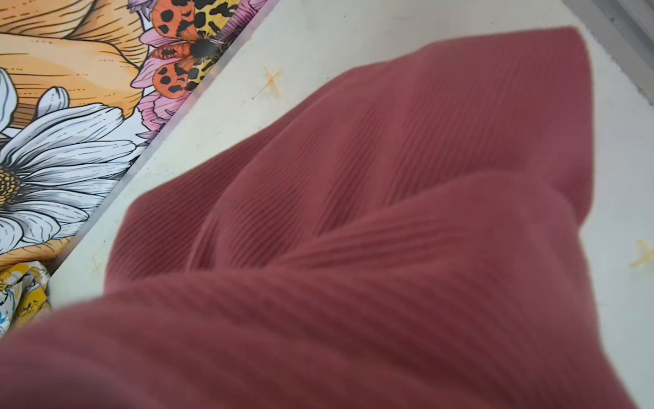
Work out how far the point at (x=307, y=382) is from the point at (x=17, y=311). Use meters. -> 0.654
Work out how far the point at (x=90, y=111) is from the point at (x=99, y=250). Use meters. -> 0.213
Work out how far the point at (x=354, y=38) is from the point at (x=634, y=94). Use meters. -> 0.192
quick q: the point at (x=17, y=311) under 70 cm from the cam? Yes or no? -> yes
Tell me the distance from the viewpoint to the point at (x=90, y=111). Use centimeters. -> 31.5
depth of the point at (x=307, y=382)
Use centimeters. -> 5.1
